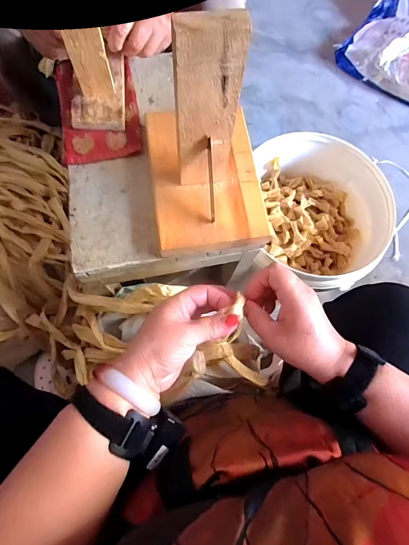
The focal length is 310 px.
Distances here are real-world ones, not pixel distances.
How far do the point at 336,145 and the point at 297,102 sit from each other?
60.8 cm

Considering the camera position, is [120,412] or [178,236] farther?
[178,236]

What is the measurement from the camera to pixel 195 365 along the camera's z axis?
0.366 metres

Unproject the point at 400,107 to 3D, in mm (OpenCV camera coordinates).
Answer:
(686, -579, 1091)

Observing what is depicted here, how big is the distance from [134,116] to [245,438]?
44.5cm

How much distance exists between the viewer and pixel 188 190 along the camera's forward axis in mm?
406

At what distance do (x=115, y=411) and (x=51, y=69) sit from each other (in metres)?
0.518

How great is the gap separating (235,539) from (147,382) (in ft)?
0.442

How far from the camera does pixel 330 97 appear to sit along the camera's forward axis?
109.5 cm

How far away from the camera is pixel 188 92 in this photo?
0.889ft

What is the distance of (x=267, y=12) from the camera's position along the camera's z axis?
125.6cm

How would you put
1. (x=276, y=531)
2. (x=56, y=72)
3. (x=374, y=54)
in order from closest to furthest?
(x=276, y=531) < (x=56, y=72) < (x=374, y=54)

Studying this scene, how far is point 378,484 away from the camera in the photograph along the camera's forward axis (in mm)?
197

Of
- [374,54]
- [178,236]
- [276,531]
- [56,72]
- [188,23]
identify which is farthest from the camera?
[374,54]

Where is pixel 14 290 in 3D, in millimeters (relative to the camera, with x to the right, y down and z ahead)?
(-333, 31, 548)

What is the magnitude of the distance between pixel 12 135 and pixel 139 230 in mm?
551

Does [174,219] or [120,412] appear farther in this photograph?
[174,219]

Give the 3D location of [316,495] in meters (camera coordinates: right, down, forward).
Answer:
(0.072, 0.143, 0.200)

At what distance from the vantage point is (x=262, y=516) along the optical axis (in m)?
0.195

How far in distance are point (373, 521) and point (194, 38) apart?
13.17 inches

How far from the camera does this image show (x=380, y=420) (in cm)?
29.1

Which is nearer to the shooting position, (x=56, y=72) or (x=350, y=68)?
(x=56, y=72)

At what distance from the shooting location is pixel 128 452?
0.880 feet
